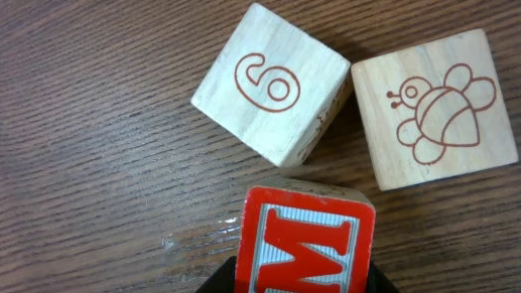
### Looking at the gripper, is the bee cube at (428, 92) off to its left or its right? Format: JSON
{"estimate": "right"}

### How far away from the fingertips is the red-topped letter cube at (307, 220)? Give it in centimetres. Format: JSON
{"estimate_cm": 2.8}

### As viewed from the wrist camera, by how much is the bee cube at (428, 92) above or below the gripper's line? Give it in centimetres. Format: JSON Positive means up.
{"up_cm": 5.3}

